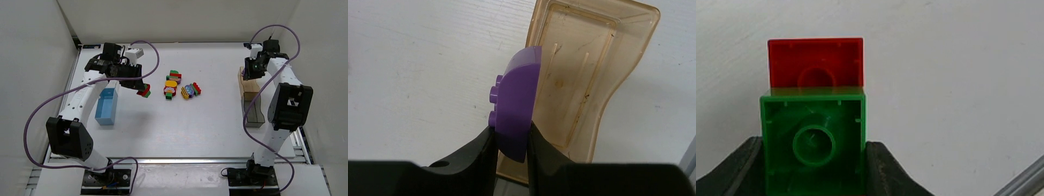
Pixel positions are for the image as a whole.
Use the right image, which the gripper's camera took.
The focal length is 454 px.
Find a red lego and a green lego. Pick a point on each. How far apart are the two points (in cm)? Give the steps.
Red lego: at (815, 62), depth ~ 15.3 cm
Green lego: at (814, 145), depth ~ 14.2 cm
Offset across the image ~ 2.7 cm
Depth offset = 15.3 - 14.2 = 1.1 cm
Straight-line distance = sqrt(offset across the image**2 + depth offset**2) = sqrt(2.7**2 + 1.1**2) = 2.9 cm
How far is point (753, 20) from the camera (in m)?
0.32
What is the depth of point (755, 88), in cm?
33.0
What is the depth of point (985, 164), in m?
0.42
